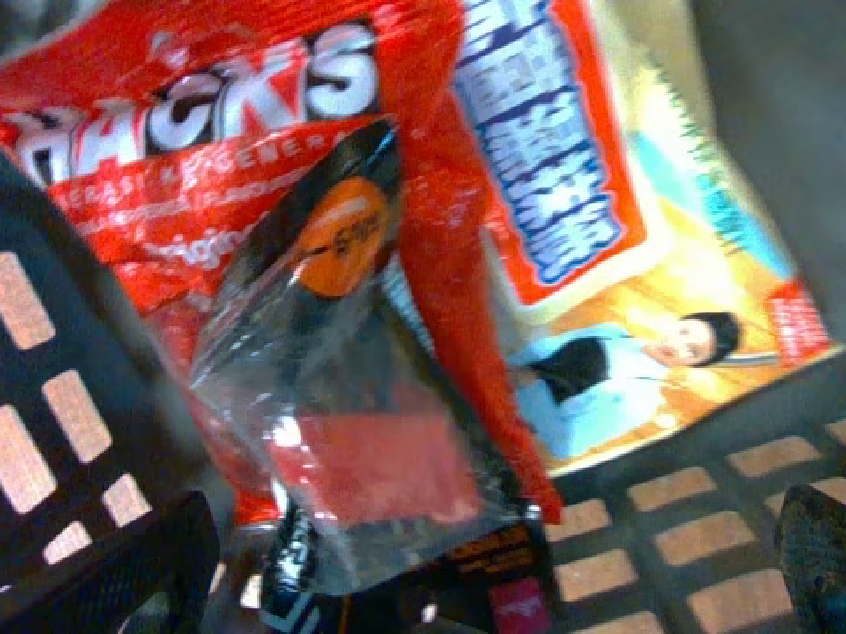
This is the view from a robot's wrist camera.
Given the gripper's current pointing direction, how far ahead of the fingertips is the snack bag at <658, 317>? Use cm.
Approximately 7.7 cm.

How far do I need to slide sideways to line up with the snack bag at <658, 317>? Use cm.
4.6 cm right.

